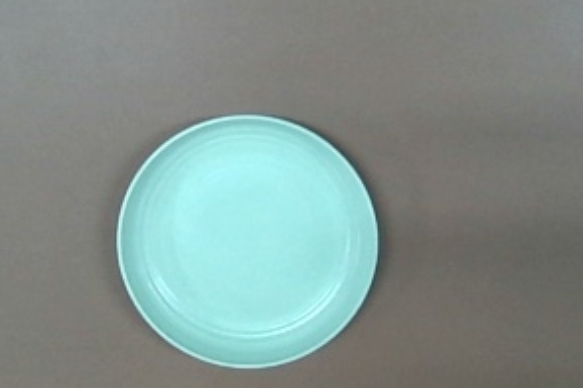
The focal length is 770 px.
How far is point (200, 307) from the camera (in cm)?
61.4
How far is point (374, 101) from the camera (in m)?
0.594
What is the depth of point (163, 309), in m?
0.603
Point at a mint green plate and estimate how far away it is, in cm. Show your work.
Position in the image: (248, 222)
Opposite edges: (117, 241), (376, 241)
Apparent size = 376 - 117 = 259 px
Physical size ≈ 19.9 cm
Depth = focal length * physical size / apparent size = 770 * 19.9 / 259 = 59.2 cm
